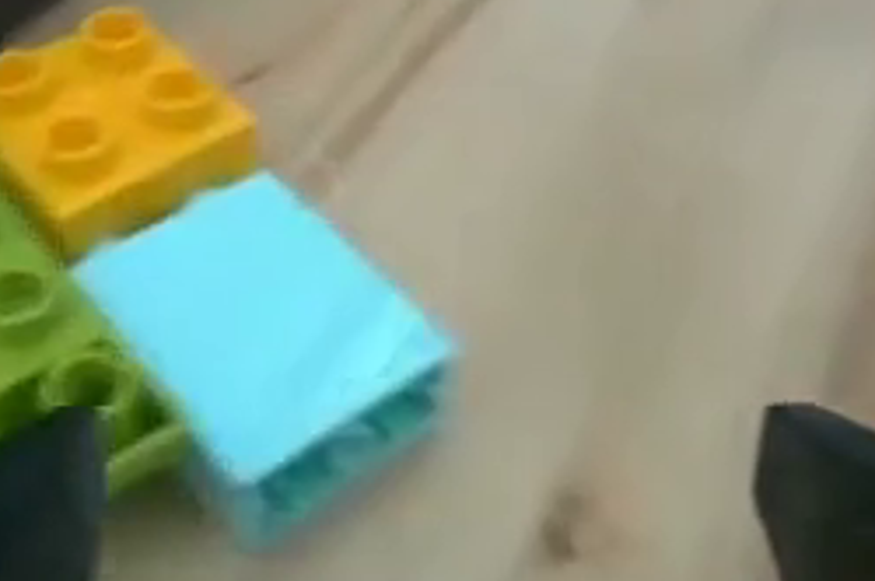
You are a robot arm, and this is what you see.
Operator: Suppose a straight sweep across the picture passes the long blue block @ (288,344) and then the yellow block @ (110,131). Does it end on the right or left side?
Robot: left
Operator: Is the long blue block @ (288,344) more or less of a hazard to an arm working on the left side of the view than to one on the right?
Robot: more
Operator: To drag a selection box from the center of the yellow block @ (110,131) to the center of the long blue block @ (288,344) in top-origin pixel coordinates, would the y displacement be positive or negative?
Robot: positive
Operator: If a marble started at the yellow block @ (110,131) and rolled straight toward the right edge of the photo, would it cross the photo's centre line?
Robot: yes
